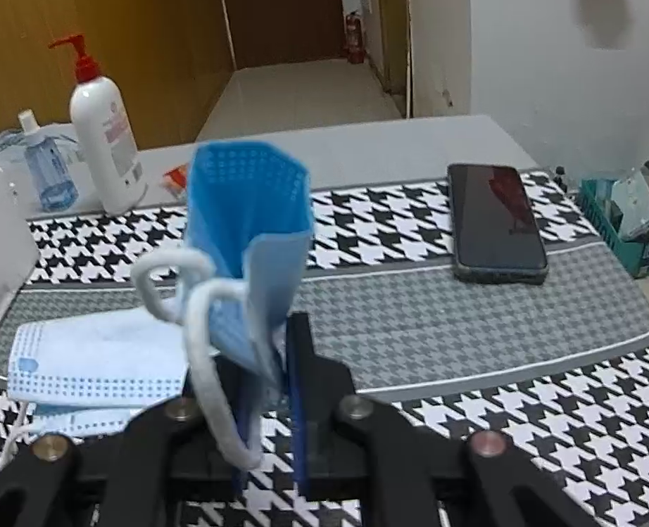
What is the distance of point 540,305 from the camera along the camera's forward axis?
0.290 meters

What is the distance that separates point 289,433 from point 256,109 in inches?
111.02

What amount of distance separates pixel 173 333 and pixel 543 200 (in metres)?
0.377

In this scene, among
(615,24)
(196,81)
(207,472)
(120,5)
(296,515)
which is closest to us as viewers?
(207,472)

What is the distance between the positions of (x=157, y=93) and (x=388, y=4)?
157.0 centimetres

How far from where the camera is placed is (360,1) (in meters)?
3.203

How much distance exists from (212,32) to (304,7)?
0.948 metres

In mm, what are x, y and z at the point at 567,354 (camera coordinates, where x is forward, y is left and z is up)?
(254, -165, -65)

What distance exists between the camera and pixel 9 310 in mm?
319

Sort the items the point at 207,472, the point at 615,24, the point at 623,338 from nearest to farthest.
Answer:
the point at 207,472 < the point at 623,338 < the point at 615,24

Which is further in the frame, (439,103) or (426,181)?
(439,103)

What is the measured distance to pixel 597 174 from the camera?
4.721 ft

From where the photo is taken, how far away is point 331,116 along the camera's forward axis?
2.547 meters

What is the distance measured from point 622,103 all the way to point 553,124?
335mm

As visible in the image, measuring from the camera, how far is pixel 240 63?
363.6 centimetres

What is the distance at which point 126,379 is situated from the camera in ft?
0.418

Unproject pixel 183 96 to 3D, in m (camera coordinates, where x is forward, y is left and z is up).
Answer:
(2.249, 0.800, 0.957)

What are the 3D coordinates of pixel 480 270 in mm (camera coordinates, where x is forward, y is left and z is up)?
(309, -117, -7)

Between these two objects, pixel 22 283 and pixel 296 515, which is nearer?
pixel 296 515

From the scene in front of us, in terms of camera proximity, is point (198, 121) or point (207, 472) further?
point (198, 121)

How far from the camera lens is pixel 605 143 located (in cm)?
135.2

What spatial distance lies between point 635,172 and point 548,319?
1.530 meters

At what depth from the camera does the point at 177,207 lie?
1.419 feet
